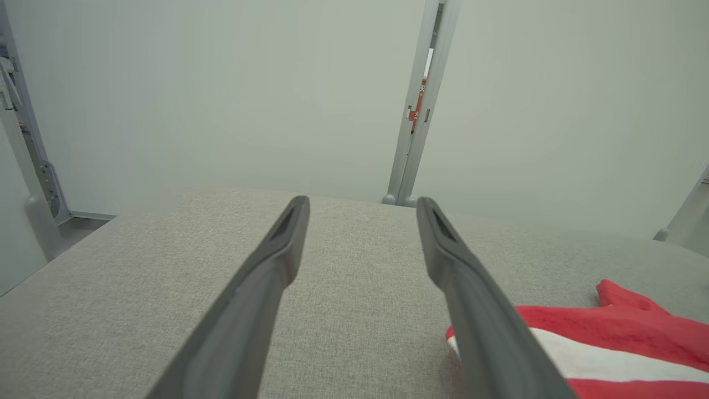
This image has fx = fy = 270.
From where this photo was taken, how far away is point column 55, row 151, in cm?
72.0cm
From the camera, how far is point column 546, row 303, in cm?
29.0cm
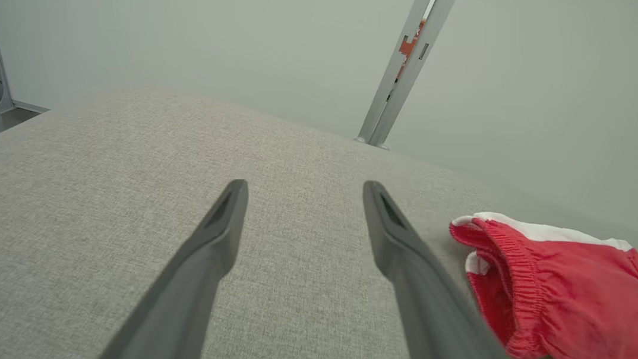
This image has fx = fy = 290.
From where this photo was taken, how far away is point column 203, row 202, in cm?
23.7cm
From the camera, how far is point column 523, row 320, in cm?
19.1cm
